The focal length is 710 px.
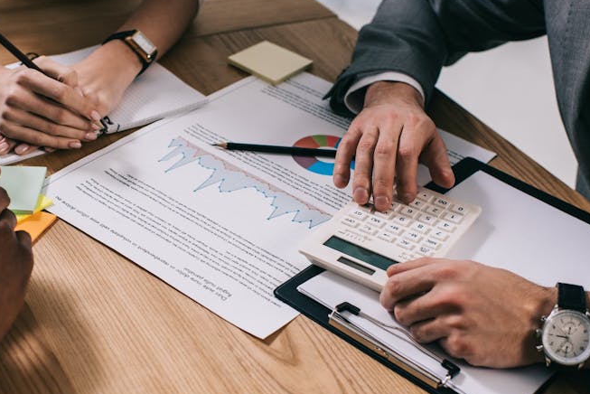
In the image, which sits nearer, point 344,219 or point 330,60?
point 344,219

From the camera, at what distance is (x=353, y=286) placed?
76cm

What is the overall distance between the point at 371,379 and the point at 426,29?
0.72 meters

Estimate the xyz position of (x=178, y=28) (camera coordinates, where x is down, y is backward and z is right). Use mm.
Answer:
(-281, -1186, -195)

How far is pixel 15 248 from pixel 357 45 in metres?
0.68

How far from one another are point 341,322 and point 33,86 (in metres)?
0.53

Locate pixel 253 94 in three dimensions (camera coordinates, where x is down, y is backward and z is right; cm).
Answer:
(-16, -109, -6)

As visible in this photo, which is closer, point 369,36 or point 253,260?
point 253,260

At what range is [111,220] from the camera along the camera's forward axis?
2.68 ft

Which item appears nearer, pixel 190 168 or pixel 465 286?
pixel 465 286

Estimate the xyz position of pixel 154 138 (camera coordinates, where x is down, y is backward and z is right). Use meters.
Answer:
(-0.08, -0.97, -0.19)

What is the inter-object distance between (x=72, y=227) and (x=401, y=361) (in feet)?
1.32

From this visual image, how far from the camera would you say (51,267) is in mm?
750

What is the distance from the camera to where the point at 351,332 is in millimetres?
714

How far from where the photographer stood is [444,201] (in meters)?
0.88

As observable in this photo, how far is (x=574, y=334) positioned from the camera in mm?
705

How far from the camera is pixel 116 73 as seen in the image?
1039 mm

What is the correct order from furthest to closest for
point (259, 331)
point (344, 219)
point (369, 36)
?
point (369, 36)
point (344, 219)
point (259, 331)

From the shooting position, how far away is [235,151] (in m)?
0.96

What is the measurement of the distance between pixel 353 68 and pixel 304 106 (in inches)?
3.6

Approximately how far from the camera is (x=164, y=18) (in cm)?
117

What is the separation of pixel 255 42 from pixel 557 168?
1585mm

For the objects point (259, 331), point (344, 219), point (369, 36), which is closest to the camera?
point (259, 331)
